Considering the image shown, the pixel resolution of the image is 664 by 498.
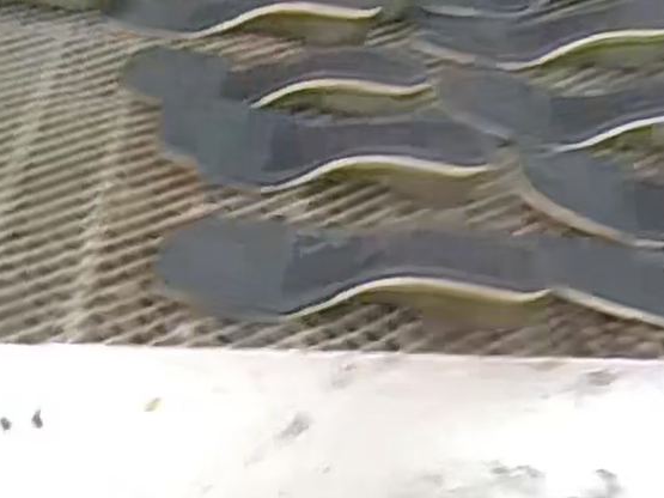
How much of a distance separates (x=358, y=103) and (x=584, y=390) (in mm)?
301

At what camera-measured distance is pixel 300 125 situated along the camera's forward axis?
0.67 meters

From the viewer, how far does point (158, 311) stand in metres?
0.54

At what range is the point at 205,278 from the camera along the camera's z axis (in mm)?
557

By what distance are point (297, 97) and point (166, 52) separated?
0.12m

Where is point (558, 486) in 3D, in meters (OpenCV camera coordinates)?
(0.108, 0.113, 0.429)

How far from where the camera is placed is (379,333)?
1.747 ft

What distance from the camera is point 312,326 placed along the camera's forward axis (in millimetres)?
527

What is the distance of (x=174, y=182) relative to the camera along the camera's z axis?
2.018ft

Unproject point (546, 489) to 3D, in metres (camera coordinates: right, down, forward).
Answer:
(0.102, 0.114, 0.428)

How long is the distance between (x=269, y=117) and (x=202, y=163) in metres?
0.07

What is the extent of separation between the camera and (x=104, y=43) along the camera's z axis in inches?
28.77

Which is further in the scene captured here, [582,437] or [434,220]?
[434,220]

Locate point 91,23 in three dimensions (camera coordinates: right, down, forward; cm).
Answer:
(-19.9, -18.7, 74.9)

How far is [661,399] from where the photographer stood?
0.49 meters

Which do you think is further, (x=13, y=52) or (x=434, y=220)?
(x=13, y=52)

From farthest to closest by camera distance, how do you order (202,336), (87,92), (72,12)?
(72,12) > (87,92) > (202,336)

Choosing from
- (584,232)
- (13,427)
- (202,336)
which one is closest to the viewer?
(13,427)

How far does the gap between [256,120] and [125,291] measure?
187mm

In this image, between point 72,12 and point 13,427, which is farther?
point 72,12

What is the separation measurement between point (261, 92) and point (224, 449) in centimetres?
34.1

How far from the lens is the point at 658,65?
30.11 inches

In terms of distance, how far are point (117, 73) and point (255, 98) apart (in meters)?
0.11
